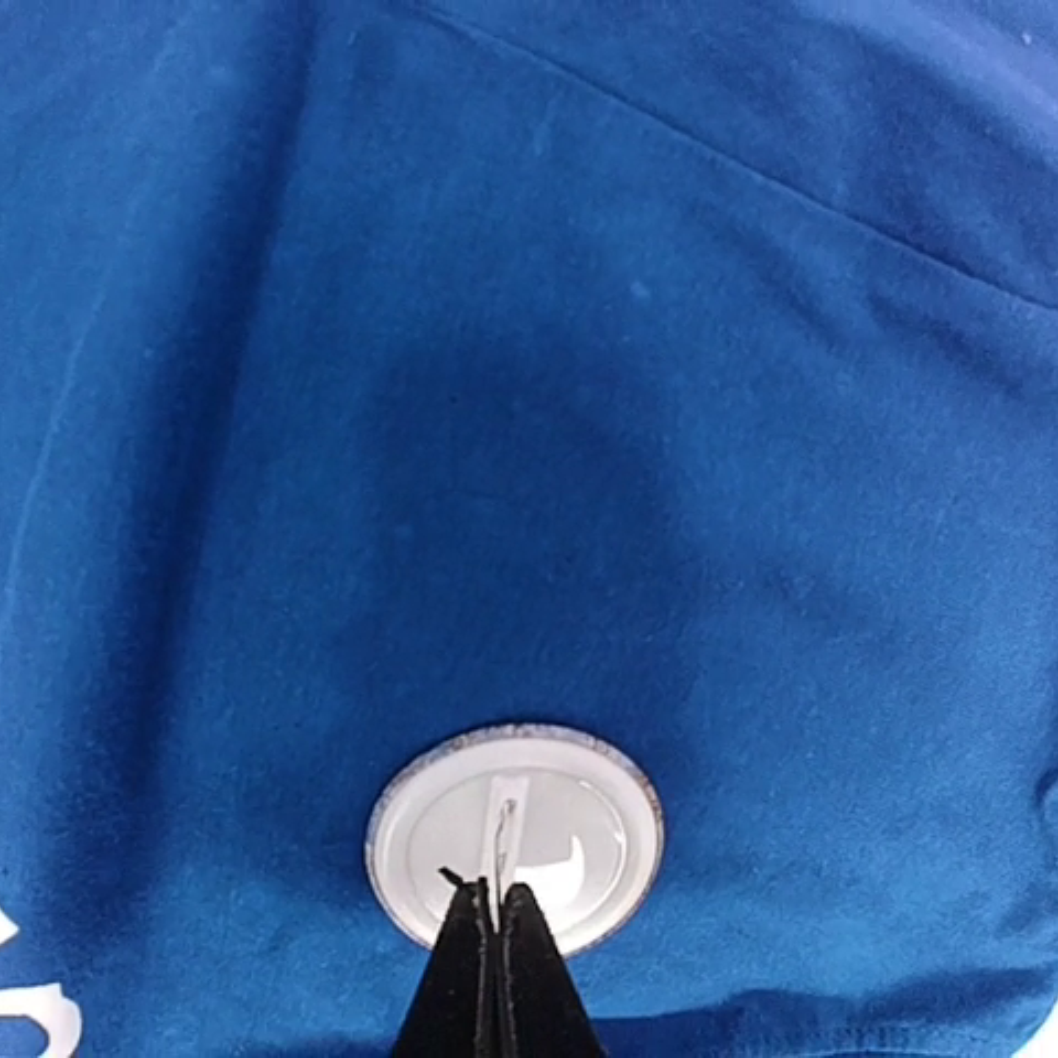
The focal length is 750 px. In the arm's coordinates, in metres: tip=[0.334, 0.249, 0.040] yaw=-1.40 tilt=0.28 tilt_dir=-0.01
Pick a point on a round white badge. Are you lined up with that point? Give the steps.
Round white badge: pixel (541, 805)
Where the gripper would land: (488, 876)
Offset right in the image ≈ 0.008 m
Offset up in the image ≈ 0.015 m
Image right, in the arm's axes = (cos(yaw), sin(yaw)) = (cos(-1.40), sin(-1.40)) = (0.170, -0.985)
Image up, in the arm's axes = (-sin(yaw), cos(yaw)) = (0.985, 0.170)
Move = offset right * image right + offset up * image up = 0.008 * (0.170, -0.985) + 0.015 * (0.985, 0.170) = (0.016, -0.005) m
New position = tip + move = (0.334, 0.249) + (0.016, -0.005) = (0.350, 0.244) m
Distance to move = sqrt(0.016^2 + (-0.005)^2) = 0.017 m
Lined up (within 0.02 m)? 0.017 < 0.02, so yes
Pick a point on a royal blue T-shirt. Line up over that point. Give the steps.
Royal blue T-shirt: pixel (300, 391)
Where the gripper would land: (488, 876)
Offset right in the image ≈ -0.022 m
Offset up in the image ≈ 0.069 m
Image right, in the arm's axes = (cos(yaw), sin(yaw)) = (cos(-1.40), sin(-1.40)) = (0.170, -0.985)
Image up, in the arm's axes = (-sin(yaw), cos(yaw)) = (0.985, 0.170)
Move = offset right * image right + offset up * image up = -0.022 * (0.170, -0.985) + 0.069 * (0.985, 0.170) = (0.064, 0.033) m
New position = tip + move = (0.334, 0.249) + (0.064, 0.033) = (0.398, 0.282) m
Distance to move = sqrt(0.064^2 + 0.033^2) = 0.072 m
Already lined up (within 0.02 m)? 0.072 >= 0.02, so no
